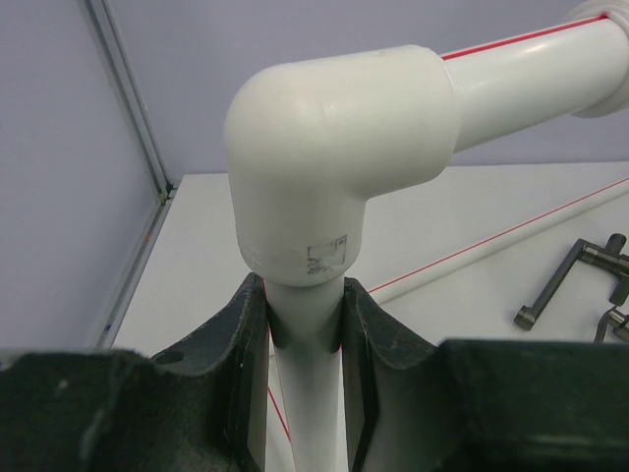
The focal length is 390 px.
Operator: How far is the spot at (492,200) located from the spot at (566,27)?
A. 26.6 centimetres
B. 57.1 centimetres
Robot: B
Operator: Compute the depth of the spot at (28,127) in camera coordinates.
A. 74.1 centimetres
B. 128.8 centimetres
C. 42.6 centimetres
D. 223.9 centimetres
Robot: C
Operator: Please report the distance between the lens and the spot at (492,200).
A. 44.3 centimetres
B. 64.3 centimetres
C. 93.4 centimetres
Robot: B
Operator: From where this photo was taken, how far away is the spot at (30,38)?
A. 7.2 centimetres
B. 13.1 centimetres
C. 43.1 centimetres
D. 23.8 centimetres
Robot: C
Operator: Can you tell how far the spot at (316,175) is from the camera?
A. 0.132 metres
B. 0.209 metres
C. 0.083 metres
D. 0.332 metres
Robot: C
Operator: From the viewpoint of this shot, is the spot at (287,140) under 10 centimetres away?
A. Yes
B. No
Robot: A
